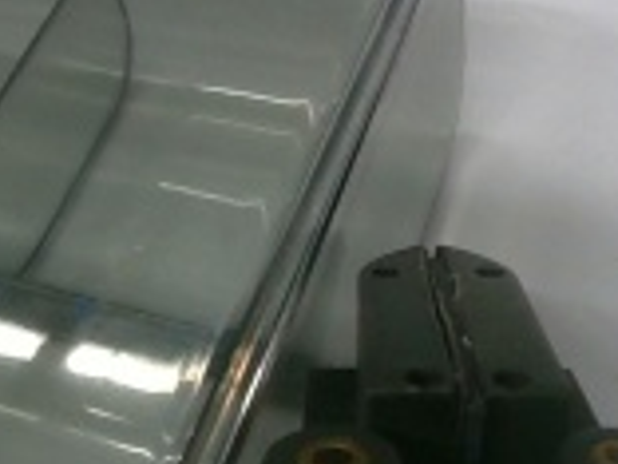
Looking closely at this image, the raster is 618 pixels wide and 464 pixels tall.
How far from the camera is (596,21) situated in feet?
0.55

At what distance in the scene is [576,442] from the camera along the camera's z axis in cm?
7.2

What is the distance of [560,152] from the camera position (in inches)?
6.09

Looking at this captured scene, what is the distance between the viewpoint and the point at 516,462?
0.08 m

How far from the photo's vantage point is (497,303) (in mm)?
92

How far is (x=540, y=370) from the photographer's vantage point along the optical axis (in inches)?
3.12

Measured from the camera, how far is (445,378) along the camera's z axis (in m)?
0.08

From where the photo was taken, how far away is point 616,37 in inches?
6.51

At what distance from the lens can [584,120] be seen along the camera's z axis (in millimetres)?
157
